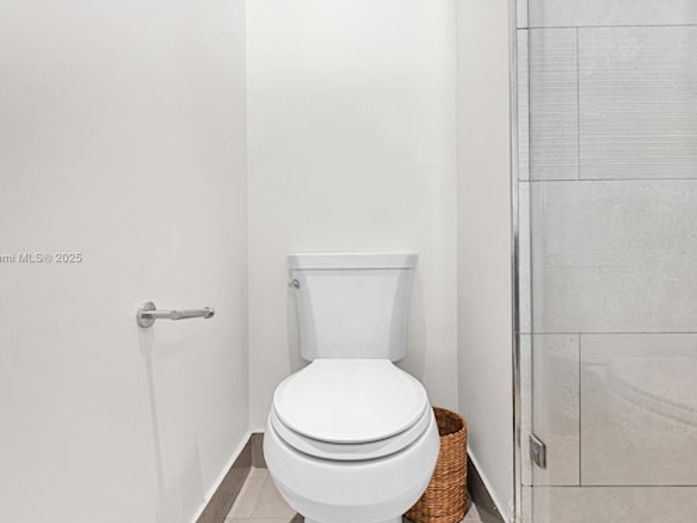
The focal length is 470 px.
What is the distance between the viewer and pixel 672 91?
2.77ft

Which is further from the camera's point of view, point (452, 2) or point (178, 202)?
point (452, 2)

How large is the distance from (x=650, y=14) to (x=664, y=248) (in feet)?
1.44

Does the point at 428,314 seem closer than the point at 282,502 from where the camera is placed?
No

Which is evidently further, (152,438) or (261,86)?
(261,86)

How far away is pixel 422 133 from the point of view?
1.63m

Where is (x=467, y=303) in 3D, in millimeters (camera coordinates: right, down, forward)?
(382, 134, 1491)

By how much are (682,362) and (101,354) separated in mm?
1017

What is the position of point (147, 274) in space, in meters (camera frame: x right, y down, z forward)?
(-0.39, 0.02, 0.92)

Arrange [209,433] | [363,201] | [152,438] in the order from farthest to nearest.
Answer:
[363,201] → [209,433] → [152,438]

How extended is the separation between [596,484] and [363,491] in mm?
488

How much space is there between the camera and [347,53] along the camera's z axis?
5.35 ft

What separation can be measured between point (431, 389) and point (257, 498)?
2.17 feet

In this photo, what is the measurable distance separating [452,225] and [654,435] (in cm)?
89

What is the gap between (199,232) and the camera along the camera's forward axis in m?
1.19

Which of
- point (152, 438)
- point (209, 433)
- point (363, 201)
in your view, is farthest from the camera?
point (363, 201)

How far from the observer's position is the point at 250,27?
1.65 m

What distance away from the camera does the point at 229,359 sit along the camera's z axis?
1.43m

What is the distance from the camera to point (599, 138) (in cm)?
93

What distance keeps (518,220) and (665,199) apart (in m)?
0.29

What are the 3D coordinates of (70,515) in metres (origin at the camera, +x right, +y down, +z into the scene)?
(-0.40, 0.37, 0.68)

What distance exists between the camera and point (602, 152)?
931 millimetres

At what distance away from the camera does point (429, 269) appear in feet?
5.34
